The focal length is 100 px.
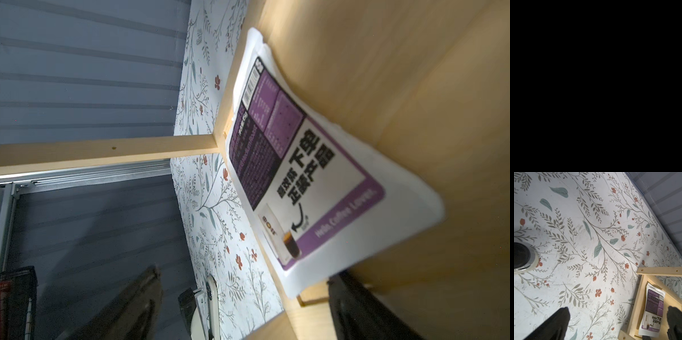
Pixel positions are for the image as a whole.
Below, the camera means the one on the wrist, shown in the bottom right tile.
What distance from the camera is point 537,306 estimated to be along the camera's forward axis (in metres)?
0.19

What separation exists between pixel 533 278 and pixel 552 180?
0.17m

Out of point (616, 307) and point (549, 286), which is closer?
point (549, 286)

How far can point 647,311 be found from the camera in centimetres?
26.0

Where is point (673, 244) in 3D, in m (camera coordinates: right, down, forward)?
(0.366, -0.051, 0.448)

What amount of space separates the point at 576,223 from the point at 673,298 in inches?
15.99

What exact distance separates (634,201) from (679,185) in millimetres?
151

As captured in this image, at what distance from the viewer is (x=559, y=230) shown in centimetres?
21.2

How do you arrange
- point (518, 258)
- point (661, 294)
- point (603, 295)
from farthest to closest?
1. point (661, 294)
2. point (603, 295)
3. point (518, 258)

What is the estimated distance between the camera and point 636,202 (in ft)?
1.07

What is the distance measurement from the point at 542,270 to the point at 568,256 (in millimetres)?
46

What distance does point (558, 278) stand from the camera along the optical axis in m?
0.20

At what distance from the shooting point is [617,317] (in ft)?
0.83

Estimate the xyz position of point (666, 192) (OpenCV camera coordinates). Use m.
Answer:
(0.243, -0.211, 0.326)

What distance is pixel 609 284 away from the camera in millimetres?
252

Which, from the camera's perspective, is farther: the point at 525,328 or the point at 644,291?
the point at 644,291

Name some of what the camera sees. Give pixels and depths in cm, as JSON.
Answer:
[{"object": "worktop", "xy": [572, 233], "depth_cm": 22.2}]

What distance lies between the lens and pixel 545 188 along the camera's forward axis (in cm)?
20.7
